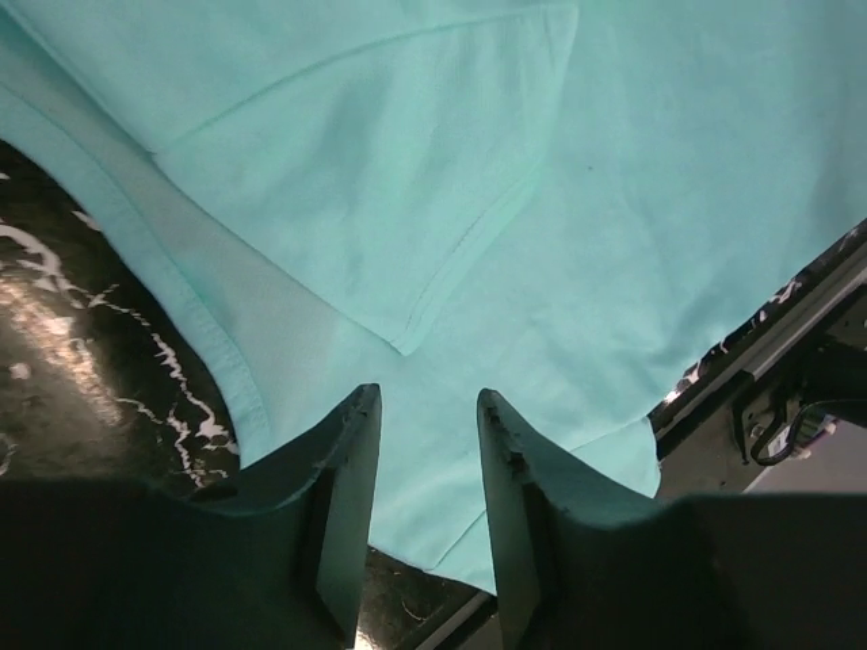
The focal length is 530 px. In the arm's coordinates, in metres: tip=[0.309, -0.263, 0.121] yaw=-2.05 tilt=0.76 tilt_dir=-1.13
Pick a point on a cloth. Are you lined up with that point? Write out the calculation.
Cloth: pixel (702, 165)
Spot straight below the gripper: (315, 315)
Error right in the picture ≈ 0.251 m
Error up in the picture ≈ 0.068 m
Picture right, in the arm's axes = (cos(yaw), sin(yaw)) = (cos(-2.05), sin(-2.05)) = (-0.461, -0.887)
Picture up, in the arm's axes = (-sin(yaw), cos(yaw)) = (0.887, -0.461)
Move = error right * picture right + error up * picture up = 0.251 * (-0.461, -0.887) + 0.068 * (0.887, -0.461) = (-0.055, -0.254) m
New position = tip + move = (0.309, -0.263) + (-0.055, -0.254) = (0.254, -0.517) m
Distance to move = sqrt((-0.055)^2 + (-0.254)^2) = 0.260 m
Lined up (within 0.02 m)? 0.260 >= 0.02, so no
